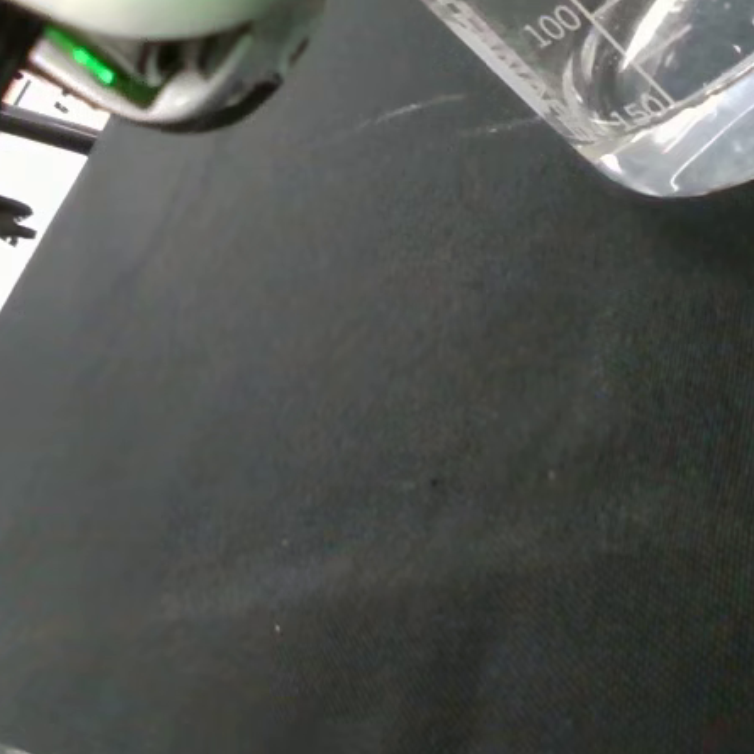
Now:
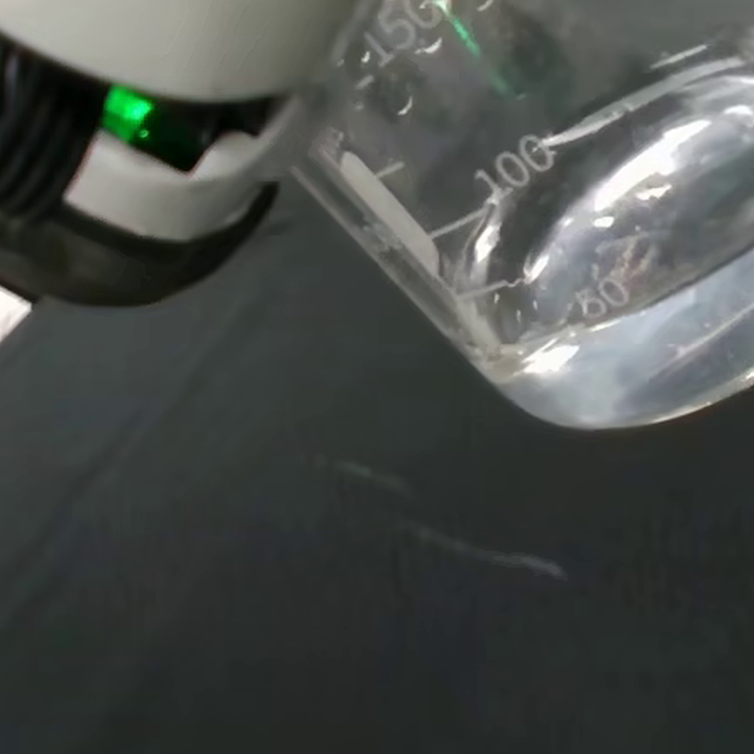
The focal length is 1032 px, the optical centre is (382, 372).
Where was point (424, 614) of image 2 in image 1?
[497, 230]
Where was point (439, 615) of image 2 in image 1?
[517, 222]
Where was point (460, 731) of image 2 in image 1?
[566, 340]
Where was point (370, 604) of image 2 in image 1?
[429, 253]
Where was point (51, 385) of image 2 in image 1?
[100, 218]
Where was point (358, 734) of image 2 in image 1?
[433, 402]
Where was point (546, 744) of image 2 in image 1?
[697, 302]
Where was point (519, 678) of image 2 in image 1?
[640, 240]
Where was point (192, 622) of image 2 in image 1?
[237, 366]
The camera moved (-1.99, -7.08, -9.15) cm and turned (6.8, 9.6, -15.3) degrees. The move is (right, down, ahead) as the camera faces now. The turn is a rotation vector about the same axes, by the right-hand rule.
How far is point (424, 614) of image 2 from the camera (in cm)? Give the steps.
In image 1: (497, 230)
Lens distortion: small
Without the rotation = (497, 230) rotated by (-6.8, -9.6, 15.3) degrees = (342, 365)
Disparity in y = 365 - 614 = -249 px
Pixels from centre = 365 - 372 = -7 px
Depth = (focal length * move down - pixels from centre * move ahead) / disparity = (1032 * (-7.08) - (-7) * (-9.15)) / (-249) = (-7306.56 - 64.05) / (-249) = -7370.61 / (-249) = 29.6 cm
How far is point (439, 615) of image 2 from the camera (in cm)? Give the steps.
In image 1: (517, 222)
Lens distortion: small
Without the rotation = (517, 222) rotated by (-6.8, -9.6, 15.3) degrees = (363, 363)
Disparity in y = 363 - 615 = -252 px
Pixels from centre = 363 - 372 = -9 px
Depth = (focal length * move down - pixels from centre * move ahead) / disparity = (1032 * (-7.08) - (-9) * (-9.15)) / (-252) = (-7306.56 - 82.35) / (-252) = -7388.91 / (-252) = 29.3 cm
